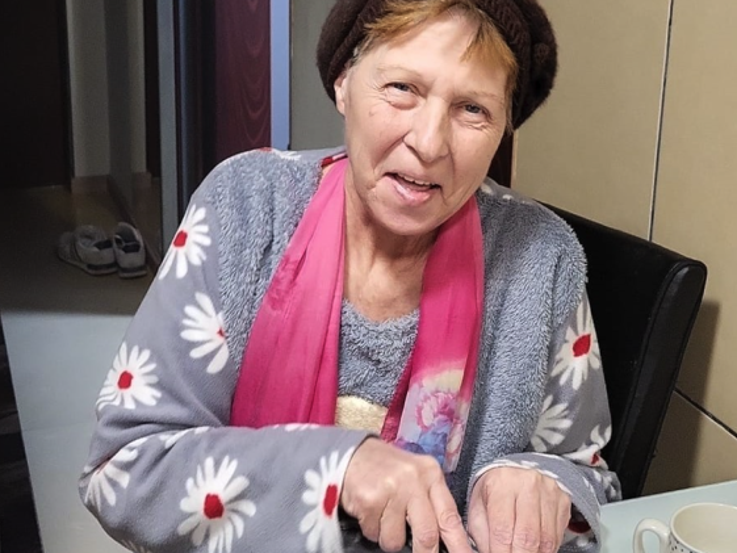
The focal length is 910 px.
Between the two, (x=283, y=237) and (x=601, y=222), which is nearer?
(x=283, y=237)

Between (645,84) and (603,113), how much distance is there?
11 centimetres

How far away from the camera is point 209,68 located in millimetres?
2941

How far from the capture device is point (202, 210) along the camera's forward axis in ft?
3.19

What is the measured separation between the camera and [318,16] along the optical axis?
95.8 inches

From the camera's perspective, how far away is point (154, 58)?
3.16m

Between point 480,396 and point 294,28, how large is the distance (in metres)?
1.89

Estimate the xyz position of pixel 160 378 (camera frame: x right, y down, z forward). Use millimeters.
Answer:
(-210, 104, 923)

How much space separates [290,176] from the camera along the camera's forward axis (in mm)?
1023

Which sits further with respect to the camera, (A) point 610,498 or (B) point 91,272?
(B) point 91,272

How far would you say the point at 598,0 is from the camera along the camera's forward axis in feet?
4.20

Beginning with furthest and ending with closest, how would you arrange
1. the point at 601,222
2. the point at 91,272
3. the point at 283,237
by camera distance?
the point at 91,272
the point at 601,222
the point at 283,237

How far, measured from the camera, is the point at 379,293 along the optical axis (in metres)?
1.04

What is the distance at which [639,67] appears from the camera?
3.89 feet

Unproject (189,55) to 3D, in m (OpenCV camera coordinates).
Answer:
(-0.56, -0.69, 2.87)

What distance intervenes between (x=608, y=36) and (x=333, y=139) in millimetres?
1301

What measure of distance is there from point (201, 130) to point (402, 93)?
2.17 metres

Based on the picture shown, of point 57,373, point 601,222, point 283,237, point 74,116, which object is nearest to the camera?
point 283,237

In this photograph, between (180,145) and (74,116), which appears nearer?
(180,145)

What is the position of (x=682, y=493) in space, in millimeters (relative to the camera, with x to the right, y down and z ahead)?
(345, 238, 992)

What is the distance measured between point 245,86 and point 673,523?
234 cm

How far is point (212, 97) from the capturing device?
2.99 m

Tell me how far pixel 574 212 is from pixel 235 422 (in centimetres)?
65
